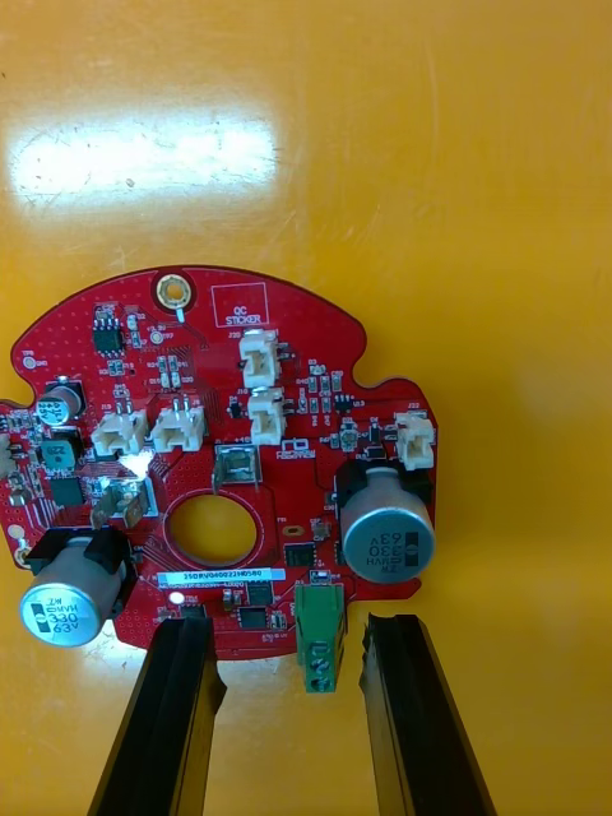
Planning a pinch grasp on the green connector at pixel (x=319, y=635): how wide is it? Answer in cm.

1.0

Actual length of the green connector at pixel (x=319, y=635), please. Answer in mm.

21

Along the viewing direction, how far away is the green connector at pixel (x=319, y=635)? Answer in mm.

101

